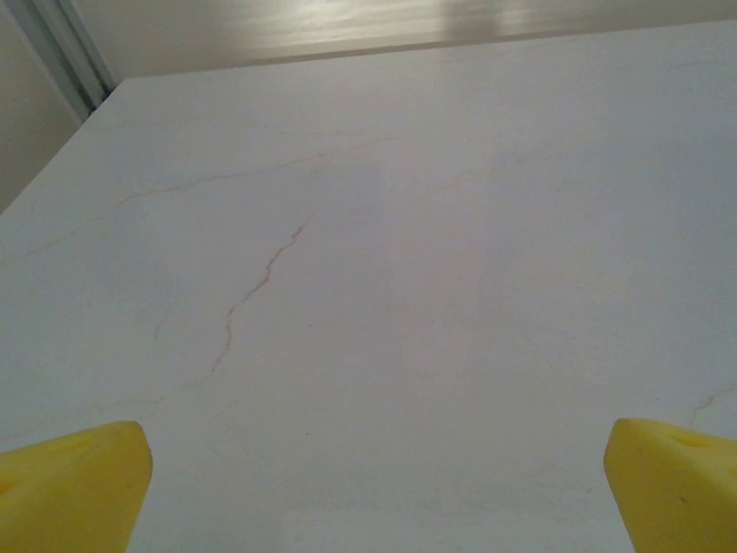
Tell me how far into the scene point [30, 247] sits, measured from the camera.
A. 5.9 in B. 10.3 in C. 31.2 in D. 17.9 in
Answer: B
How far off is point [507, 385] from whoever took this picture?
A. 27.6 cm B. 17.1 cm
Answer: B
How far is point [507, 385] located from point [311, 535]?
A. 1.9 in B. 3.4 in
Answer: B
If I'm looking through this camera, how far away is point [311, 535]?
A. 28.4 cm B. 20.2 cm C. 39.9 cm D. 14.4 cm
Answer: D
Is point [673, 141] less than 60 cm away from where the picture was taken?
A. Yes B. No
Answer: A
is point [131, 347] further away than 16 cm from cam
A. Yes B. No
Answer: A
